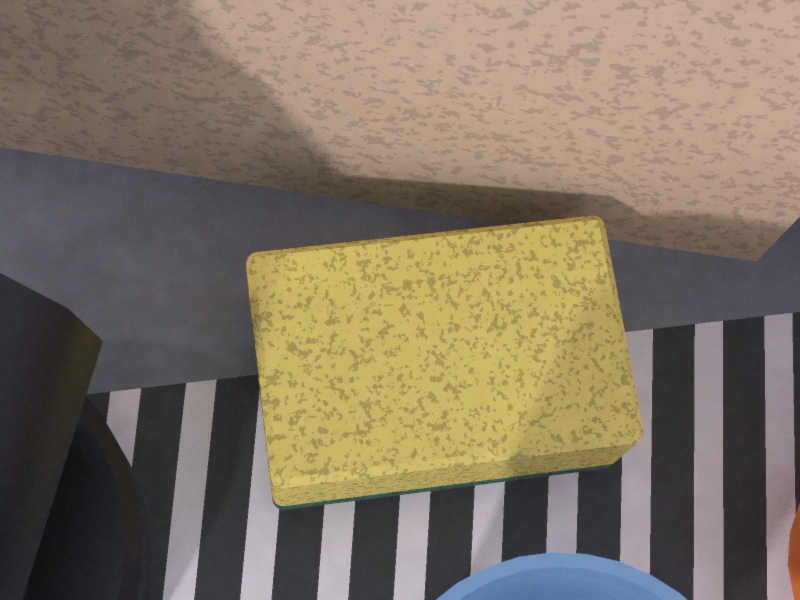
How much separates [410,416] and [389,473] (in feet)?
0.051

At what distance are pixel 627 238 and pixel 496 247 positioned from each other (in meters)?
0.060

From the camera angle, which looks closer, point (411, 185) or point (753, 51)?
point (753, 51)

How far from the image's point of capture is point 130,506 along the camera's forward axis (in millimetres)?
370

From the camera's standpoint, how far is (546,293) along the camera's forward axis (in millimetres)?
386

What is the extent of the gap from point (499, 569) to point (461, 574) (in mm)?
100

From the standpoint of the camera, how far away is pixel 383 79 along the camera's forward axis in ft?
1.155

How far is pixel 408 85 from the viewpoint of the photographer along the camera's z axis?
35.3 cm

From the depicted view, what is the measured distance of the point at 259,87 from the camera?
1.200 feet

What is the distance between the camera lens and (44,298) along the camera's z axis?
291 mm

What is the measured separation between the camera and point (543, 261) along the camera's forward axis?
0.389m

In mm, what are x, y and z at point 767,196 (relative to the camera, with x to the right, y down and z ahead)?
(97, -27, 388)

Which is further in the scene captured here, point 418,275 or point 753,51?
point 418,275

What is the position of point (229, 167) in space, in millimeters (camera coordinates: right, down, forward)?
(-49, -38, 420)

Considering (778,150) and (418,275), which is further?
(418,275)

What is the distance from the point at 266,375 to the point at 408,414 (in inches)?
1.48

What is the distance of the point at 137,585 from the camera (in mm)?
366
